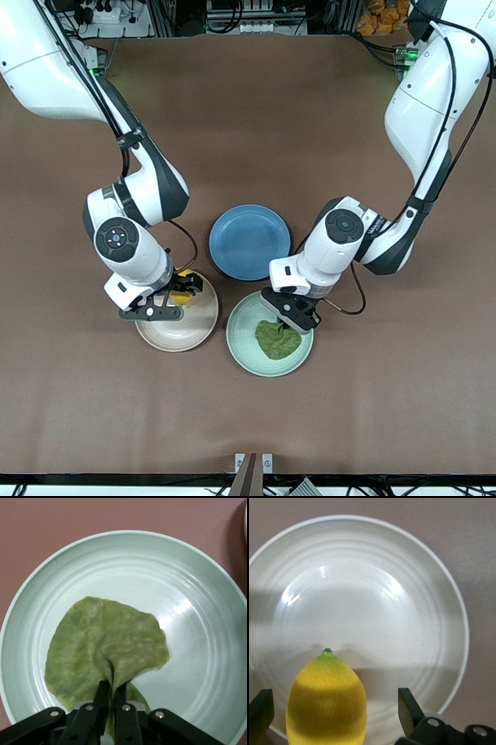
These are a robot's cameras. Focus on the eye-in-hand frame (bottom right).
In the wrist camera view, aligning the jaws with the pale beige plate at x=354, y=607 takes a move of 1.5 cm to the right and 6.2 cm up.
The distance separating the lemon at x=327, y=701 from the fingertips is 2.5 cm.
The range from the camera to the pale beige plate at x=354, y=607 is 18.5 cm.
